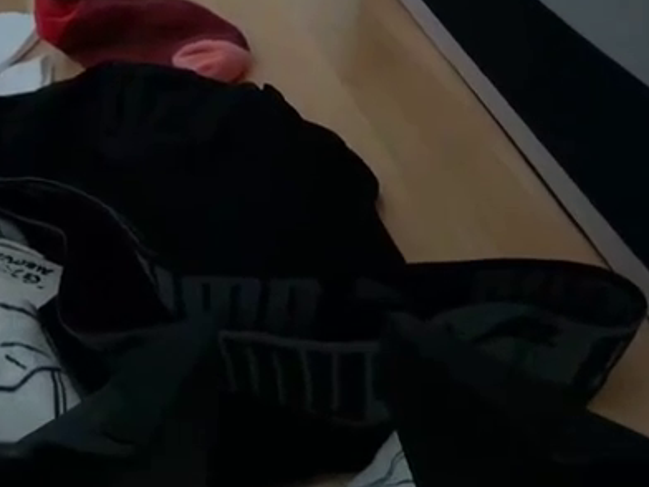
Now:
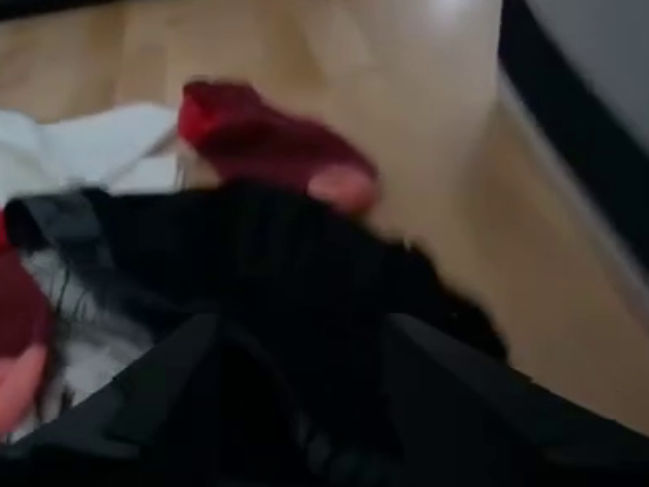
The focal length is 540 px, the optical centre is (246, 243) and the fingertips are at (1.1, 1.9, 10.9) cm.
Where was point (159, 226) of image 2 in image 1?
[13, 119]
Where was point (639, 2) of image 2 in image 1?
out of view
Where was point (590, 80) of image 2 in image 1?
out of view
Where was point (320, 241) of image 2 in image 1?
[173, 101]
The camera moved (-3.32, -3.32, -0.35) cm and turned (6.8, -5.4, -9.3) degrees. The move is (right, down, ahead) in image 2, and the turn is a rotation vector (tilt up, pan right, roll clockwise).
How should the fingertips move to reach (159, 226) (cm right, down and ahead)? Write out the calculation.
Match in image 1: (13, 119)
Lens distortion: small
Corrected for the turn = (13, 119) rotated by (-6.8, 5.4, 9.3) degrees = (92, 158)
Parallax in y = 158 - 226 = -68 px
Pixels from centre = 158 - 243 = -85 px
Depth = (focal length * move down - pixels from centre * move ahead) / parallax = (540 * (-3.32) - (-85) * (-0.35)) / (-68) = (-1792.8 - 29.75) / (-68) = -1822.55 / (-68) = 26.8 cm
Right of the camera = (x - centre x) * depth / focal length = (159 - 246) * 26.8 / 540 = -4.3 cm
Down from the camera = (y - centre y) * depth / focal length = (226 - 243) * 26.8 / 540 = -0.8 cm
From the fingertips = (right, down, depth) - fingertips = (-4.3, -0.8, 26.8) - (1.1, 1.9, 10.9) = (-5.4, -2.7, 15.9) cm
Between the fingers? no
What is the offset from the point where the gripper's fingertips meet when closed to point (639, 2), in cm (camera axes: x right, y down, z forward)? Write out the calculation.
Match in image 1: out of view, so can't triangulate
Depth: about 20.0 cm
Right of the camera: about 14.8 cm
Down from the camera: about -9.1 cm
From the fingertips = (right, down, depth) - fingertips = (14.8, -9.1, 20.0) - (1.1, 1.9, 10.9) = (13.7, -11.0, 9.1) cm
Between the fingers? no
